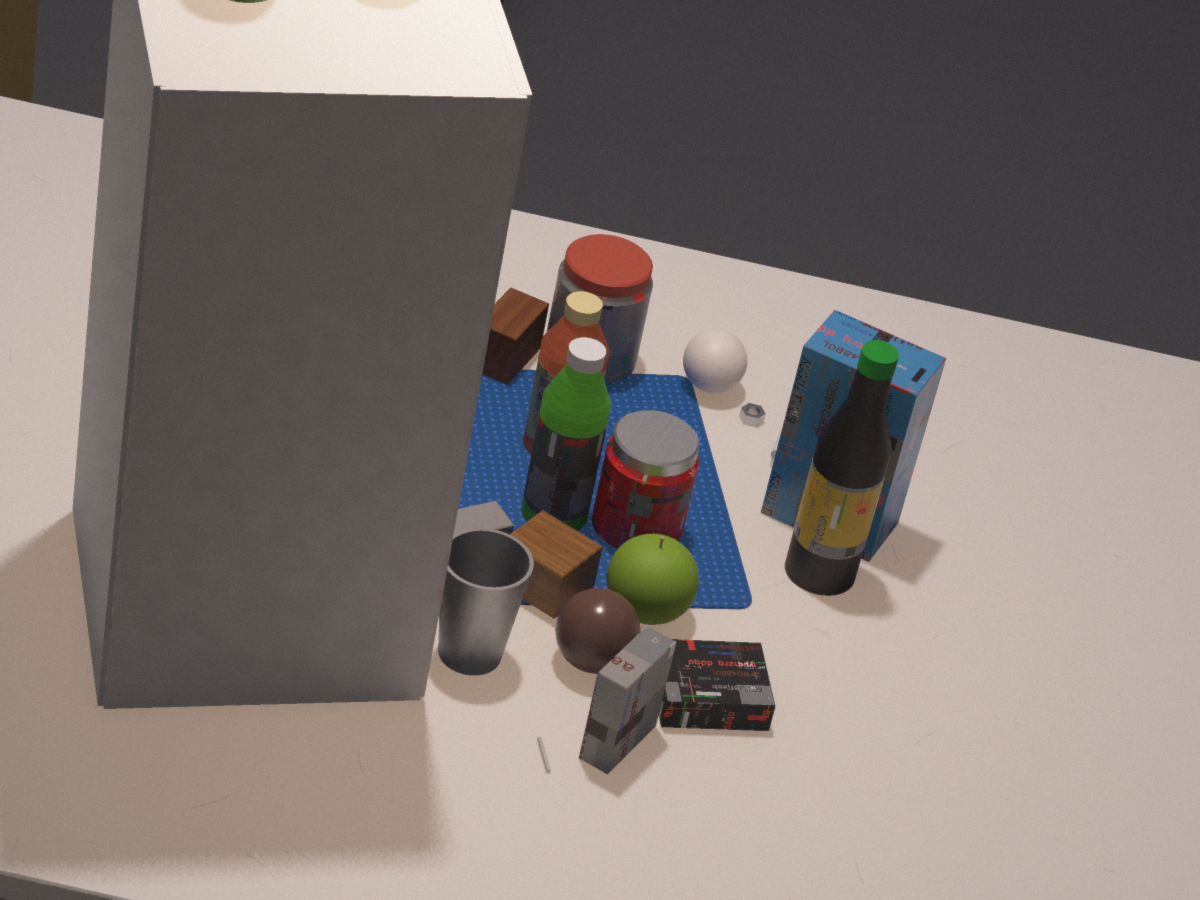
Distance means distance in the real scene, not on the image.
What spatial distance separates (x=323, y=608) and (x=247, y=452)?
16.6 centimetres

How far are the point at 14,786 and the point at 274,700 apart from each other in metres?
0.212

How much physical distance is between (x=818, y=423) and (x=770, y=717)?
0.896 ft

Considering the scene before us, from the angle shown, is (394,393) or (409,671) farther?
(409,671)

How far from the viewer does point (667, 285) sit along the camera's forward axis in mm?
2913

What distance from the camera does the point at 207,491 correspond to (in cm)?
224.9

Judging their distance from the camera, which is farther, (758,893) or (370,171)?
(758,893)

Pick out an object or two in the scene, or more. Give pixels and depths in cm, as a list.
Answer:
- ball (595, 628): 244.4 cm
- cup (481, 598): 240.0 cm

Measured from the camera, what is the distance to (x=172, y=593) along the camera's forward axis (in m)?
2.305

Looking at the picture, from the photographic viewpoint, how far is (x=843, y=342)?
2578 mm

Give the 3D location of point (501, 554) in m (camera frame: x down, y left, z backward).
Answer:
(0.081, 0.076, -2.455)

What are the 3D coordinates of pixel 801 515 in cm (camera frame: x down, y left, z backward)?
(5.3, -16.4, -258.2)

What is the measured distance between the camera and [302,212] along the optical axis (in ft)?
6.925

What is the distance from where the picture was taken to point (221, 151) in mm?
2066

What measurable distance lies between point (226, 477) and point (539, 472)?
397mm

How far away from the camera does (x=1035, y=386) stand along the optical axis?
288.5 centimetres

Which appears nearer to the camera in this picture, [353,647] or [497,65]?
[497,65]

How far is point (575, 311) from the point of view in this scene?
259.6 centimetres
